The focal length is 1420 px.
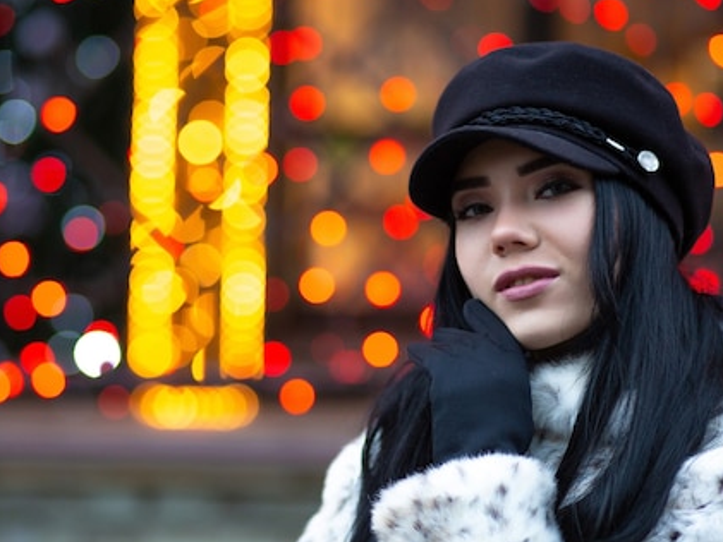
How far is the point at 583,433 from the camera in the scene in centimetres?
181

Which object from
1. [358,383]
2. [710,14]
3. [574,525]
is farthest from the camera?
[710,14]

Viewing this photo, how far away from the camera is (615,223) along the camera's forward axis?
71.4 inches

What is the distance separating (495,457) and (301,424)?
279 cm

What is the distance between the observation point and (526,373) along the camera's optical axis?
71.8 inches

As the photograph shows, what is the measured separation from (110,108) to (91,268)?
646 millimetres

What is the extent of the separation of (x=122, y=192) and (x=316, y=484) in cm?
156

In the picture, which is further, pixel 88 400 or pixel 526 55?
pixel 88 400

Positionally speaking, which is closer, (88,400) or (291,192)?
(88,400)

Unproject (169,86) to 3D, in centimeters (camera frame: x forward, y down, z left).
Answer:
(532, -70, 73)

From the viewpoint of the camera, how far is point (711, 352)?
1845 millimetres

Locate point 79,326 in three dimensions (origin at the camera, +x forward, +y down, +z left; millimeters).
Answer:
(5377, 213, 1074)

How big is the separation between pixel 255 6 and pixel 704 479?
3.85 m

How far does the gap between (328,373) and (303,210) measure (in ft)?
4.64

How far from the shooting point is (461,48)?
17.7 ft

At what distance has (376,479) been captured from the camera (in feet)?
6.59

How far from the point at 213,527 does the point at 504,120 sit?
8.55 ft

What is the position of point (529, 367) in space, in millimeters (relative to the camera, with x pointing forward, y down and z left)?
(1909, 130, -226)

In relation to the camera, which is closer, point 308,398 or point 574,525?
point 574,525

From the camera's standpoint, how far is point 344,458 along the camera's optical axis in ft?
7.13

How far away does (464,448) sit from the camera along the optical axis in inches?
70.4

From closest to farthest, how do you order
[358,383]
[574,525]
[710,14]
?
[574,525]
[358,383]
[710,14]

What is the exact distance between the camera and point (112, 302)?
18.3 feet
